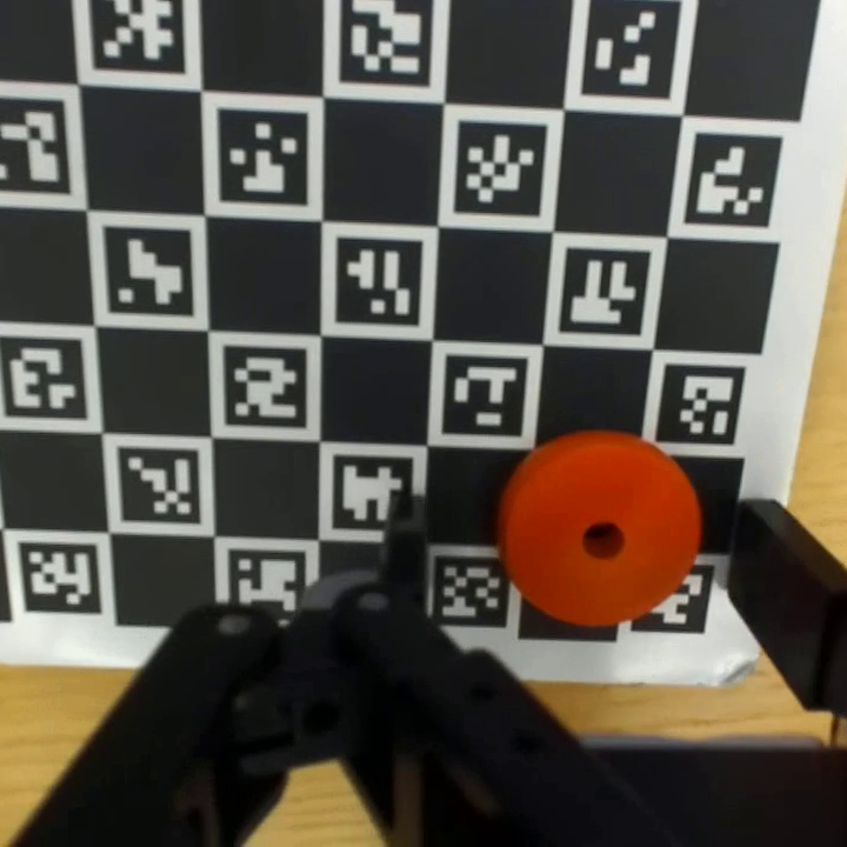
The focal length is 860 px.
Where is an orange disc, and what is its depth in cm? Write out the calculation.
Position in the image: (604, 480)
Edges: (497, 529), (701, 529)
Size in the image = 701 - 497 = 204 px
Physical size ~ 3.7 cm
Depth = focal length * physical size / size in the image = 860 * 3.7 / 204 = 15.6 cm
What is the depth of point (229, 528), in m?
0.166
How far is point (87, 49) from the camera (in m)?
0.140
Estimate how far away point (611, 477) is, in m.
0.153
